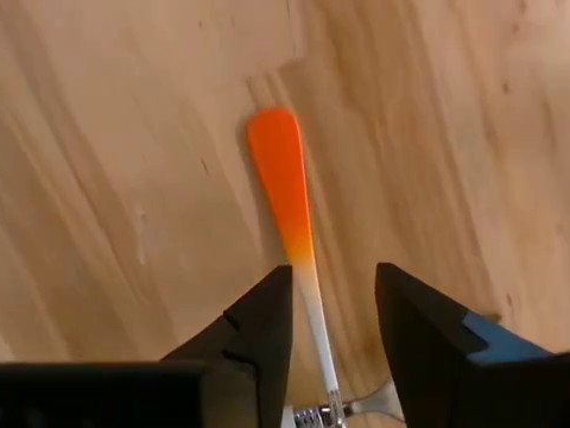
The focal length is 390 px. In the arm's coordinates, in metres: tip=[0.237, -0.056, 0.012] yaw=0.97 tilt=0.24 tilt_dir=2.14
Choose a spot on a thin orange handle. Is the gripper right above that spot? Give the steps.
Thin orange handle: pixel (291, 208)
Going straight down, the gripper lands at: (322, 257)
Error right in the picture ≈ -0.011 m
Error up in the picture ≈ 0.018 m
Picture right, in the arm's axes = (cos(yaw), sin(yaw)) = (cos(0.97), sin(0.97)) = (0.565, 0.825)
Picture up, in the arm's axes = (-sin(yaw), cos(yaw)) = (-0.825, 0.565)
Move = error right × picture right + error up × picture up = -0.011 × (0.565, 0.825) + 0.018 × (-0.825, 0.565) = (-0.021, 0.001) m
New position = tip + move = (0.237, -0.056) + (-0.021, 0.001) = (0.216, -0.055) m
Distance to move = √((-0.021)² + 0.001²) = 0.021 m
Lined up (within 0.02 m)? 0.021 ≥ 0.02, so no
